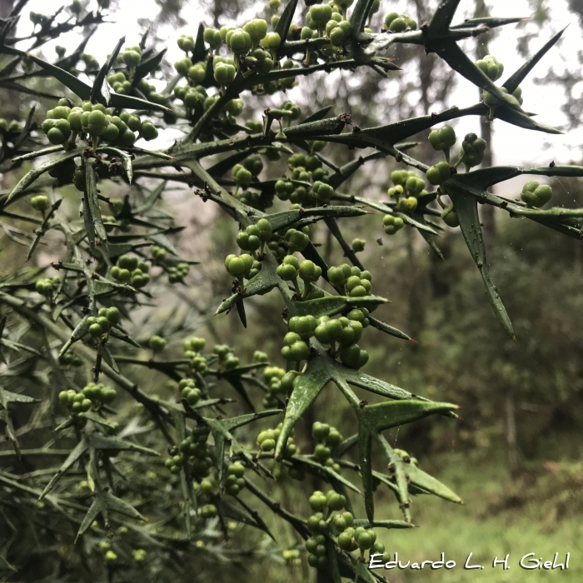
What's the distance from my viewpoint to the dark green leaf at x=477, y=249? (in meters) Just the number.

0.170

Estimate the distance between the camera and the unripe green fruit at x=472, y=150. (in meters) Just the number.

0.172

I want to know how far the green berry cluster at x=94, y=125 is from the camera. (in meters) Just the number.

0.170

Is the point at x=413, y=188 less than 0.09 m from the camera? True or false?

false

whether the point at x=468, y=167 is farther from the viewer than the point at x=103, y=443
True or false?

false

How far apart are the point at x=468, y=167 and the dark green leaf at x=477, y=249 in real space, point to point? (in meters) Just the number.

0.023

